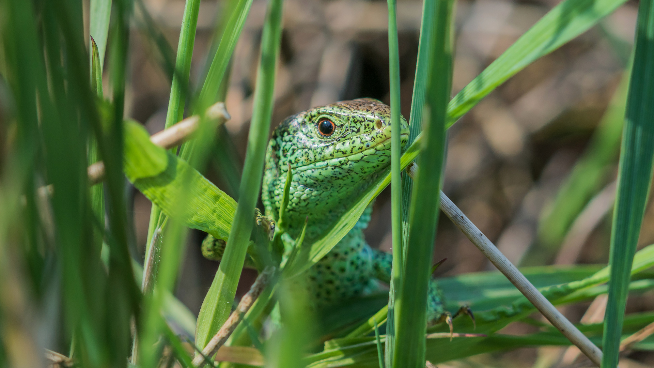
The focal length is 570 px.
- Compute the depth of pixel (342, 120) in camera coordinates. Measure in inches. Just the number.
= 3.1
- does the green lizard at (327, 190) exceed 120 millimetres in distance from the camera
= no
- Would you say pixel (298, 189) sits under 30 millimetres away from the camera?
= no
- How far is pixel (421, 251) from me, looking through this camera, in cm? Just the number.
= 4.4
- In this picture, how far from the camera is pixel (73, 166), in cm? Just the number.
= 3.7
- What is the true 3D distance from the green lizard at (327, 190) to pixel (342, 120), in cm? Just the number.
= 1.0
